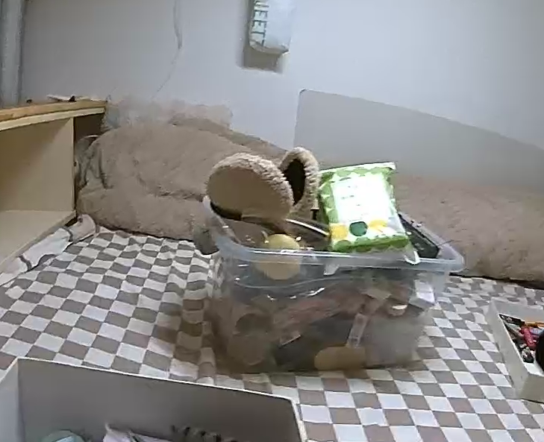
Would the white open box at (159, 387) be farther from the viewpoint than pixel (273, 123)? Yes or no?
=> no
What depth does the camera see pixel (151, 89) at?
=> approx. 1.35 m
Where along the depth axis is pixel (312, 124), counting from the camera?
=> approx. 1.40 m
